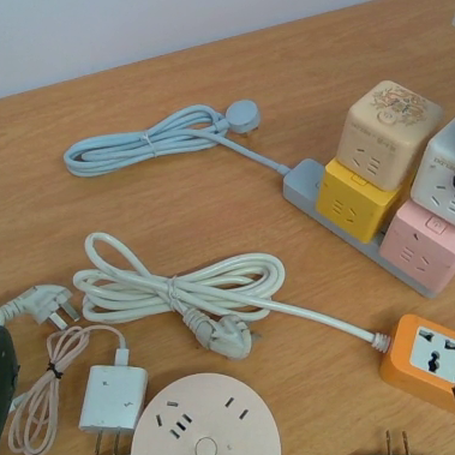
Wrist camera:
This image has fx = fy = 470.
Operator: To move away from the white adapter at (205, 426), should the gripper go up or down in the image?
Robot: up
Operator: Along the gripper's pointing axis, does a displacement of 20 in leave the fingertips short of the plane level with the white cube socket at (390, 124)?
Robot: nope
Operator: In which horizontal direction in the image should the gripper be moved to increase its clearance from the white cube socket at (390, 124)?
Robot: left
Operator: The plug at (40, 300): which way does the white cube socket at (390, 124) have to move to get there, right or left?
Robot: left
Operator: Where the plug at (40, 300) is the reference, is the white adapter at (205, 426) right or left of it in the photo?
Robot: right
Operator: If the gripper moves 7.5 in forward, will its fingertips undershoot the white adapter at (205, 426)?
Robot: nope
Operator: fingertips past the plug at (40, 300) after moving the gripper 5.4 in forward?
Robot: nope
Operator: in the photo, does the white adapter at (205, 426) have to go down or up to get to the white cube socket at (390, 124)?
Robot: up
